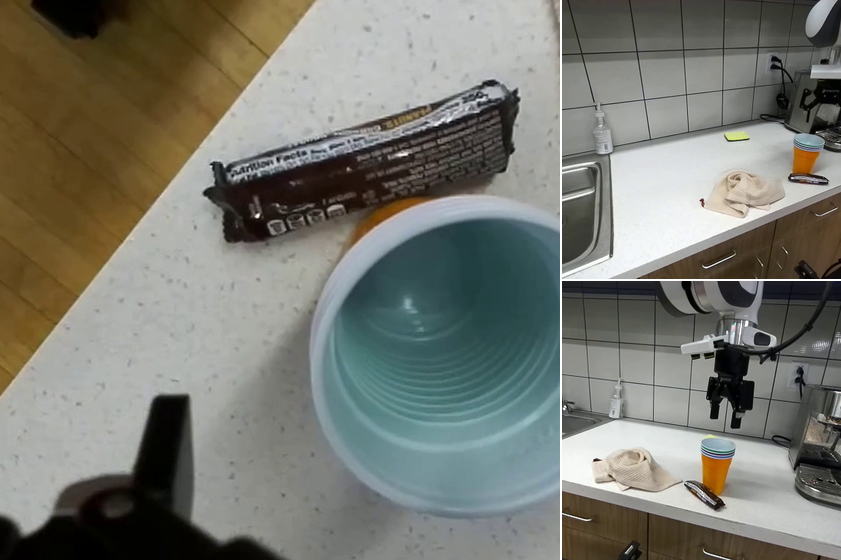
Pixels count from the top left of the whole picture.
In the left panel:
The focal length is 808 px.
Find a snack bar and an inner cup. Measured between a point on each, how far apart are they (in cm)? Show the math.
Snack bar: at (366, 164), depth ~ 31.9 cm
Inner cup: at (471, 357), depth ~ 32.4 cm
Difference across the image ~ 8.8 cm
Depth difference = 32.4 - 31.9 = 0.5 cm
Straight-line distance = sqrt(difference across the image**2 + depth difference**2) = sqrt(8.8**2 + 0.5**2) = 8.8 cm
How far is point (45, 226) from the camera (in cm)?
116.9
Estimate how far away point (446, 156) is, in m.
0.317
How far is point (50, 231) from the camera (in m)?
1.171
